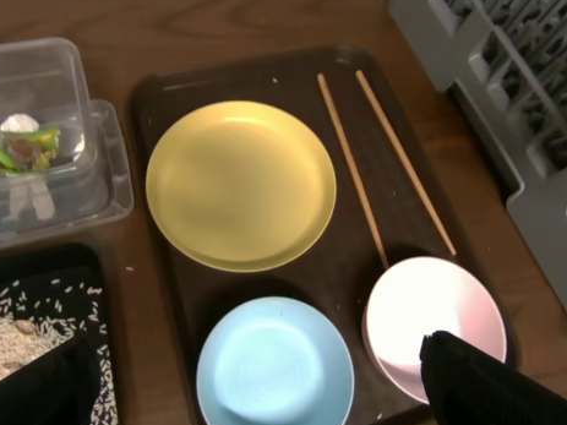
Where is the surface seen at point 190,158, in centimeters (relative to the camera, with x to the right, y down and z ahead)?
(-9.6, -5.5, 40.2)

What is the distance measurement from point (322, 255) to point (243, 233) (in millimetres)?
80

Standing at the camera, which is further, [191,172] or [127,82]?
[127,82]

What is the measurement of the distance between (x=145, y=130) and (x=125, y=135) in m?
0.02

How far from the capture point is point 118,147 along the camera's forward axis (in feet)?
1.29

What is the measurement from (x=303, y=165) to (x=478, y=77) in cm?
21.2

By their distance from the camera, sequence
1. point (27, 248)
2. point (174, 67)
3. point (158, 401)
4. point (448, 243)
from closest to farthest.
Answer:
point (158, 401), point (27, 248), point (448, 243), point (174, 67)

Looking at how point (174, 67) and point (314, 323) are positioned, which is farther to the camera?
point (174, 67)

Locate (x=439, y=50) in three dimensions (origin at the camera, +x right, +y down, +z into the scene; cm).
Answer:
(18.2, -19.0, 47.8)

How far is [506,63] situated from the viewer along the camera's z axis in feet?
1.33

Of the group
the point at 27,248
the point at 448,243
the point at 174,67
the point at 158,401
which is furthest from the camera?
the point at 174,67

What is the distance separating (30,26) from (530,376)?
25.32 inches

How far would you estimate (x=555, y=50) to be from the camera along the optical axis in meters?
0.38

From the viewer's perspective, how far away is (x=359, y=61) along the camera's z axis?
0.49m

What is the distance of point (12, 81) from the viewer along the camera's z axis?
0.34 m

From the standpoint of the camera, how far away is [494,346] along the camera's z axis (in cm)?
33.8

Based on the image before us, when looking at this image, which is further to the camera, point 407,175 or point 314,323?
point 407,175

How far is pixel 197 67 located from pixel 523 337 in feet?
1.43

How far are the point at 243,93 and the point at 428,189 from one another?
0.23m

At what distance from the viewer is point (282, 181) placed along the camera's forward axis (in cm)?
41.1

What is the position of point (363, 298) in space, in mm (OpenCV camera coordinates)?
(74, 81, 379)

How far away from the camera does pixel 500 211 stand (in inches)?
17.49

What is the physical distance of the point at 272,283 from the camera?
371 mm
